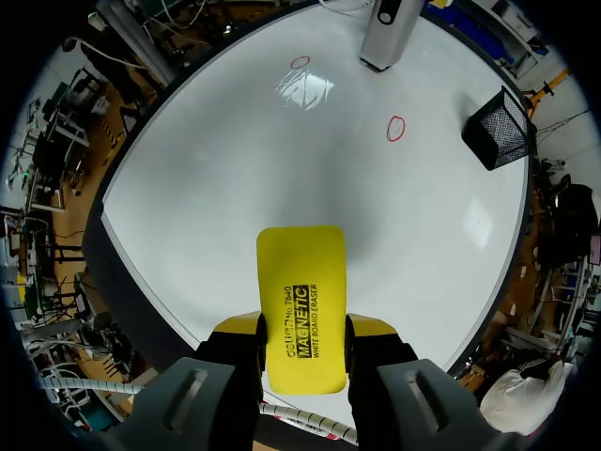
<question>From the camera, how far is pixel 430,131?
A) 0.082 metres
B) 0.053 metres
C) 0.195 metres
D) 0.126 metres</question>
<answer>C</answer>
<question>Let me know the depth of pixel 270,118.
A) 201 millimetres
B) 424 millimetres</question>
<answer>A</answer>
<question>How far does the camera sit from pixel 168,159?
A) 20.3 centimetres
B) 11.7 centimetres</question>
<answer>A</answer>
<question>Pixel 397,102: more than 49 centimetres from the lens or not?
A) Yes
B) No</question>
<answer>B</answer>
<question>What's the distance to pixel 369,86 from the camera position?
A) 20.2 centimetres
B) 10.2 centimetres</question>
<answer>A</answer>
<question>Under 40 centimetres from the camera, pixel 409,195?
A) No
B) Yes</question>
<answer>B</answer>
